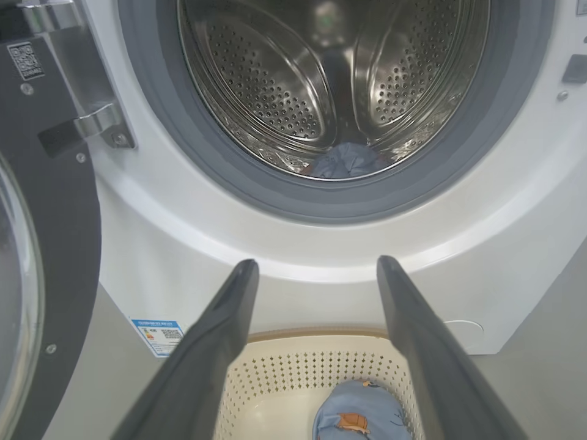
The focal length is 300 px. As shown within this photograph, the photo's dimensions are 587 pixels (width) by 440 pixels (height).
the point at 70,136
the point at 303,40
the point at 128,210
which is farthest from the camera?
the point at 303,40

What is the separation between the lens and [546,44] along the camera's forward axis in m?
0.209

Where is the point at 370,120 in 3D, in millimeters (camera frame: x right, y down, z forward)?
(160, -210, 618)

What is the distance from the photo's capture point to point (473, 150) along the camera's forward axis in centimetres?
27.3

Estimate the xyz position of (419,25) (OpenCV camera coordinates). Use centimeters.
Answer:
(21.8, -34.0, 49.3)

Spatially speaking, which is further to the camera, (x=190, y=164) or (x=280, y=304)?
(x=280, y=304)

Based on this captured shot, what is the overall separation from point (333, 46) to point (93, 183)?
441 millimetres

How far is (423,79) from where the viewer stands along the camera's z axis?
0.555 m

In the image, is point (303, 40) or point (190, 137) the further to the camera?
point (303, 40)

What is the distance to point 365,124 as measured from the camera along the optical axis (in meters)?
0.624

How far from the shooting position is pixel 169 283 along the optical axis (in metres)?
0.388

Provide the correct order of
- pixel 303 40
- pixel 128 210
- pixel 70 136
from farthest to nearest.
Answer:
1. pixel 303 40
2. pixel 128 210
3. pixel 70 136

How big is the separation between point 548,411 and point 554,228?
1.051 ft

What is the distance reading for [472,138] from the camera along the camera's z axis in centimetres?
26.6

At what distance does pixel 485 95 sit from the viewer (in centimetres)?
25.3

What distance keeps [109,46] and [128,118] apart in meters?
0.058

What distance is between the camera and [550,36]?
206mm

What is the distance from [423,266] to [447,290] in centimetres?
6.1

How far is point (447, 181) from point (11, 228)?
0.325m

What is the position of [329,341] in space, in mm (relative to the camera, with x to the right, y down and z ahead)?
(49, 169, 418)

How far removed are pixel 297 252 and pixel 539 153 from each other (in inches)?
10.84

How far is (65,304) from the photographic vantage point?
9.77 inches

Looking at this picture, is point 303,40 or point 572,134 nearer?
point 572,134
